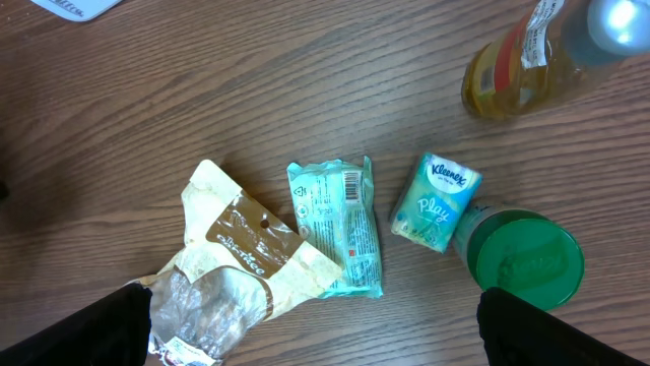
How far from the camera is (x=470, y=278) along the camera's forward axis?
0.302 meters

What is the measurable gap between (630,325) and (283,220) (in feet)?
1.049

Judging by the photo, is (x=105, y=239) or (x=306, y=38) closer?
(x=306, y=38)

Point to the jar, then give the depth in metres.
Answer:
(523,259), 0.213 metres

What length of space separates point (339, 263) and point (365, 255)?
0.078 ft

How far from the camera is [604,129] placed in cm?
26.9

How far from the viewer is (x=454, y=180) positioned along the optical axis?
0.875 feet

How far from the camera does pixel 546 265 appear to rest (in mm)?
212

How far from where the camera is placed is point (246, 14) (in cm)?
30.7

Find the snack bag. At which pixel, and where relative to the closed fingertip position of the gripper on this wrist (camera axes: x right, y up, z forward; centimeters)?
(249, 254), offset (-6.3, -2.8, 19.0)

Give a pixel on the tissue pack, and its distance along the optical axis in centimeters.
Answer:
[437, 201], 27.2 centimeters

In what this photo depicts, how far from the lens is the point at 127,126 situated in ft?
1.122

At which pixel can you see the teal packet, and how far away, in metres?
(337, 226), 0.293 metres

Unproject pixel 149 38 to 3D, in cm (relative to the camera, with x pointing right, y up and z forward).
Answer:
(-17.2, 14.3, 32.6)

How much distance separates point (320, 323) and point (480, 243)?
0.187 metres

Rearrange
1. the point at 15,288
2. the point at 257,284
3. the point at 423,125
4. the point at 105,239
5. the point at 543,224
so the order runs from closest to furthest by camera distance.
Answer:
the point at 543,224, the point at 423,125, the point at 257,284, the point at 105,239, the point at 15,288

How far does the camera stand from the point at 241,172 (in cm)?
32.7

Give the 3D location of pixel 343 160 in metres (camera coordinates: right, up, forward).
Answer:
(0.020, 0.020, 0.308)

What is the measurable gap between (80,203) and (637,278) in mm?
547

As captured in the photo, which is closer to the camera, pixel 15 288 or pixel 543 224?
pixel 543 224

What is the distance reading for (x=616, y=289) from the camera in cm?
28.2
